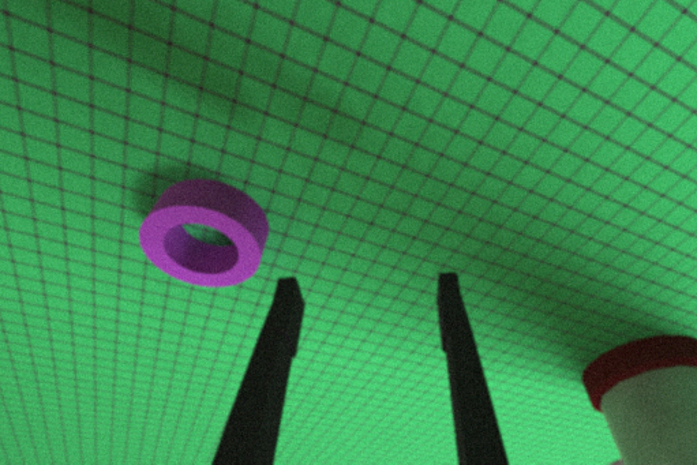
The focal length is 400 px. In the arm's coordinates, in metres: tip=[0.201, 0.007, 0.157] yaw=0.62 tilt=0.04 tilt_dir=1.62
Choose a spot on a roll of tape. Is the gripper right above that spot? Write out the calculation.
Roll of tape: at (198, 254)
Spot straight below the gripper: (371, 174)
Error right in the image ≈ -0.087 m
Error up in the image ≈ -0.037 m
Image right, in the arm's axes = (cos(yaw), sin(yaw)) = (cos(0.62), sin(0.62)) = (0.814, 0.581)
Image up, in the arm's axes = (-sin(yaw), cos(yaw)) = (-0.581, 0.814)
Move = error right · image right + error up · image up = -0.087 · (0.814, 0.581) + (-0.037) · (-0.581, 0.814) = (-0.049, -0.081) m
Target = tip + move = (0.201, 0.007) + (-0.049, -0.081) = (0.152, -0.074) m
Length of the move = √((-0.049)² + (-0.081)²) = 0.095 m
Lined up (within 0.02 m)? 0.095 ≥ 0.02, so no
